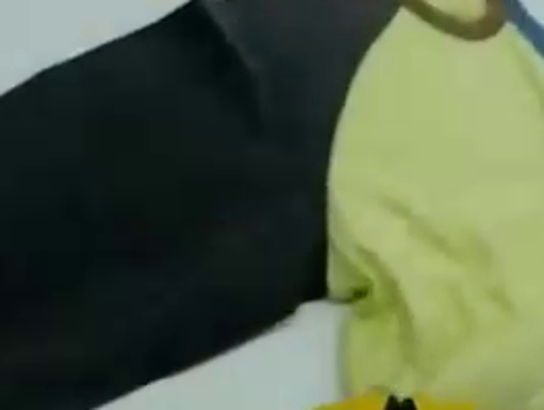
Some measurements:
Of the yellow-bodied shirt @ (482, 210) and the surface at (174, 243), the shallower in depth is the surface at (174, 243).
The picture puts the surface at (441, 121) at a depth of 9 in.
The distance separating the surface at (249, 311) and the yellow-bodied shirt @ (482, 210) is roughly 5 in.
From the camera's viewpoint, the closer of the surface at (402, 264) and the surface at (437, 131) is the surface at (402, 264).
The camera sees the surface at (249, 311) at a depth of 6 in.
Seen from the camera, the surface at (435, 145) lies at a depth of 8 in.
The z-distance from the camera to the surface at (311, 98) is 8 in.
